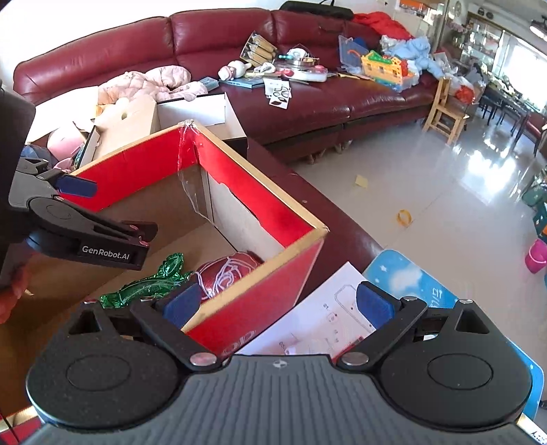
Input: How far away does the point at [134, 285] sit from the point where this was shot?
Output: Its depth is about 0.408 m.
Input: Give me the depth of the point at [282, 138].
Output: It's roughly 1.153 m from the lens.
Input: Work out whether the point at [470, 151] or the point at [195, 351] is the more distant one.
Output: Probably the point at [470, 151].
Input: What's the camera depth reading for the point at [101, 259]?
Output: Around 0.129 m.
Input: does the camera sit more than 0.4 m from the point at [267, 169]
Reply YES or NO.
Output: YES.
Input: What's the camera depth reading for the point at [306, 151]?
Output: Maybe 1.335 m.
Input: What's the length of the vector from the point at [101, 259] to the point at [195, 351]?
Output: approx 0.108 m
